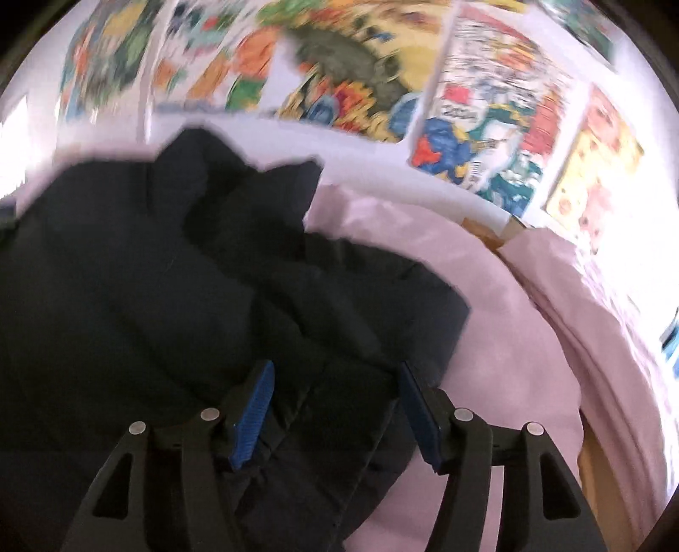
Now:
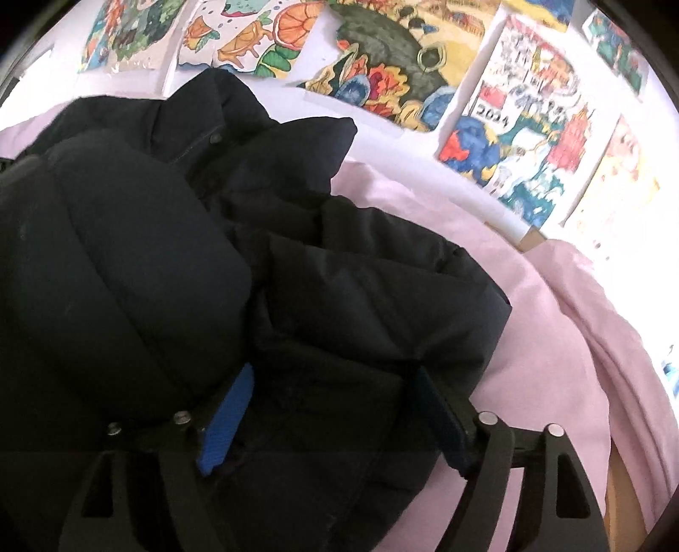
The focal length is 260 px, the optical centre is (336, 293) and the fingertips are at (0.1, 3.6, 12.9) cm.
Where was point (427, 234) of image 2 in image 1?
[388, 256]
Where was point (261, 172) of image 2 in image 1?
[245, 220]
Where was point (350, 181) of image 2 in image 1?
[327, 207]
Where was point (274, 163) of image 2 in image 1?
[254, 211]
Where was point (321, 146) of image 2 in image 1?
[291, 191]
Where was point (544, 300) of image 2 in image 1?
[509, 299]
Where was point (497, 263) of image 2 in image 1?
[461, 270]
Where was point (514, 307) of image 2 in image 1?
[476, 309]
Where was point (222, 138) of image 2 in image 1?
[206, 191]
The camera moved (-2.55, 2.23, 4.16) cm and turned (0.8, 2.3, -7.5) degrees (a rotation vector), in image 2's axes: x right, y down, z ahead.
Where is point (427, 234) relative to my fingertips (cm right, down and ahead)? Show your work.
Match in image 1: (388, 256)
Lens distortion: too large to triangulate
Estimated depth ≈ 13.9 cm
Right of the camera ≈ 5.2 cm
Down from the camera ≈ -3.4 cm
From the fingertips = (right, down, depth) − fingertips = (5.2, -3.4, 13.9) − (0.1, 3.6, 12.9) = (5.1, -7.0, 1.0) cm
Would the fingertips close on that exact spot? no
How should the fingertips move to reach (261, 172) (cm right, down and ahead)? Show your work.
Match in image 1: (245, 220)
Lens distortion: too large to triangulate
Estimated depth ≈ 17.4 cm
Right of the camera ≈ -5.6 cm
Down from the camera ≈ -9.1 cm
From the fingertips = (right, down, depth) − fingertips = (-5.6, -9.1, 17.4) − (0.1, 3.6, 12.9) = (-5.7, -12.7, 4.5) cm
Would the fingertips close on that exact spot? no
